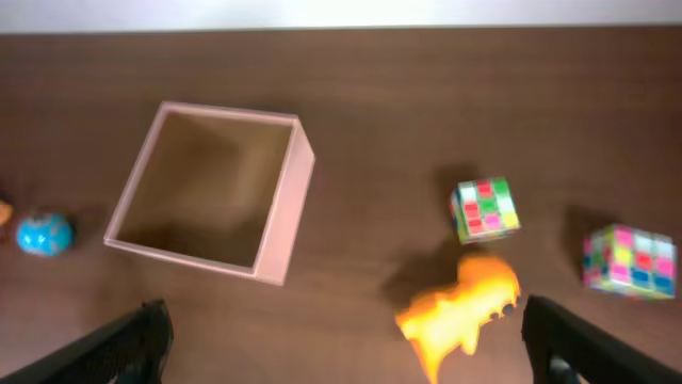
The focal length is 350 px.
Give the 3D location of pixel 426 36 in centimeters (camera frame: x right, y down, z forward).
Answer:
(14.4, -25.0, 55.9)

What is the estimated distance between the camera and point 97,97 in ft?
1.985

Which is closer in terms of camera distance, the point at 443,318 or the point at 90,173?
the point at 443,318

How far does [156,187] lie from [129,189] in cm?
3.9

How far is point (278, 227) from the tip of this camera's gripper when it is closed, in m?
0.315

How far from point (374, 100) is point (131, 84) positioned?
43.1 centimetres

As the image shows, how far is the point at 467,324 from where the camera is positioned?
0.358m

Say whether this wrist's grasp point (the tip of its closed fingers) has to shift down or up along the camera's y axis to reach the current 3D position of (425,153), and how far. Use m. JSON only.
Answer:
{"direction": "up", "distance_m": 0.088}

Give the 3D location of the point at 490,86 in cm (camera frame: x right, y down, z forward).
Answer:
(22.7, -15.4, 51.2)

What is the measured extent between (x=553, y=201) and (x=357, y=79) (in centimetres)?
32.8

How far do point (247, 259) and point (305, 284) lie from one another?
0.086 metres

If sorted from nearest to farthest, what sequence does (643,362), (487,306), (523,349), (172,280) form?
(643,362)
(487,306)
(523,349)
(172,280)

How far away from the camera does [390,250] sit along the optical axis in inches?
17.56

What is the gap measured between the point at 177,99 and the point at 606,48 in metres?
0.677

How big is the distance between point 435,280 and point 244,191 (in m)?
0.288

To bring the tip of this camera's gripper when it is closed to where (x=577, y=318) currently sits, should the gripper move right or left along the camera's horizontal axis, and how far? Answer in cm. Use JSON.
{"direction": "right", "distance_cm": 5.4}

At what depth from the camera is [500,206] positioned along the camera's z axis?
1.276 feet

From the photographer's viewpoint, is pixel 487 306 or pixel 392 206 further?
pixel 392 206

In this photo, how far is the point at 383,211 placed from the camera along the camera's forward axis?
46.5 centimetres

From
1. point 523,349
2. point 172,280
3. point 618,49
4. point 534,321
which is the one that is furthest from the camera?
point 618,49

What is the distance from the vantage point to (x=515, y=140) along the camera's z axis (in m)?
0.476

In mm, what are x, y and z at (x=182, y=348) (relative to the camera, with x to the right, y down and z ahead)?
(-196, 199, 435)

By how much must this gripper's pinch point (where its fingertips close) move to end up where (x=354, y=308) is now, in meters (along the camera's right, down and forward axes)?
(0.020, 0.111, 0.331)

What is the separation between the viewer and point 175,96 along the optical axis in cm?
58.4

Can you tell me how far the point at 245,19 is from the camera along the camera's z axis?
0.595 m

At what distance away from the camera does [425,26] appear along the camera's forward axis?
56.4 centimetres

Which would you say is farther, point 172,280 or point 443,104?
point 443,104
